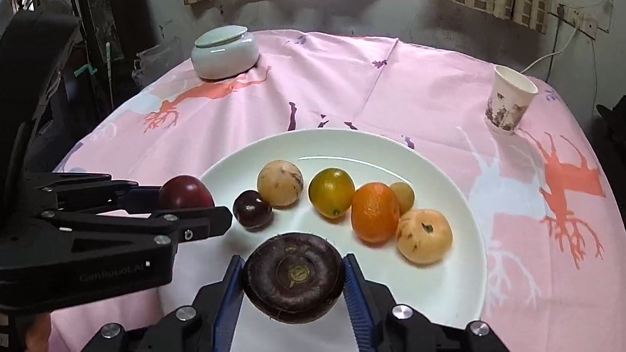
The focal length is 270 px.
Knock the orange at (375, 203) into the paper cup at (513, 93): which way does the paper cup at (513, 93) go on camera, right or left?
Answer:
right
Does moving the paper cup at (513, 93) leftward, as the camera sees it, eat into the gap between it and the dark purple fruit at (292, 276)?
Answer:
yes
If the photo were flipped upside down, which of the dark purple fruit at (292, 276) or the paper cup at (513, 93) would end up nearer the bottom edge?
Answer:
the paper cup
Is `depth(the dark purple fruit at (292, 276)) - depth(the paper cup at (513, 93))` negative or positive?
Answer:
negative
